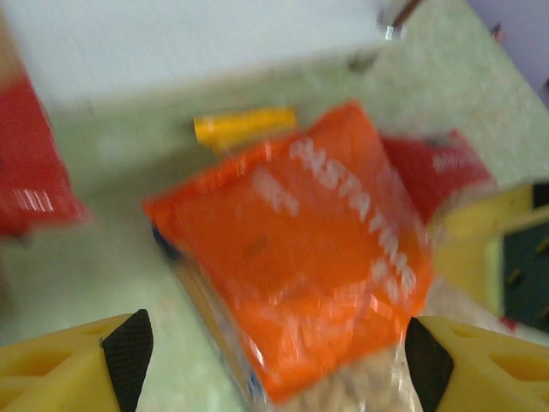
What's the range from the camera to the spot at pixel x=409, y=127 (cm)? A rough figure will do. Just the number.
41

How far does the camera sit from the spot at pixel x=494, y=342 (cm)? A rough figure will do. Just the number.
7

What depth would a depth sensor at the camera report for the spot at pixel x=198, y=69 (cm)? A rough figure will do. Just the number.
26

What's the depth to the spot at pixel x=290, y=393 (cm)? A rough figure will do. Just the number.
21

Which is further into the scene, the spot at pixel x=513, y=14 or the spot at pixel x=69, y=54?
spot at pixel x=513, y=14

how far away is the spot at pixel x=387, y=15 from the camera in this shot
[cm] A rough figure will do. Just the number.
35

